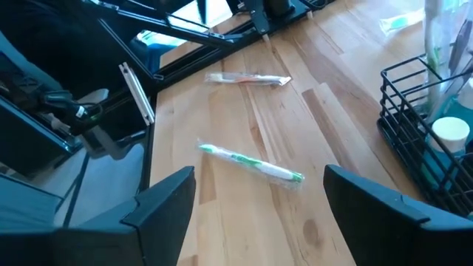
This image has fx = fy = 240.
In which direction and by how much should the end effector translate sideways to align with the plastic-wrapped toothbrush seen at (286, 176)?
Right by 5.1 centimeters
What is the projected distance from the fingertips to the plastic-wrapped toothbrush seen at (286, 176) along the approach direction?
~19.2 centimeters
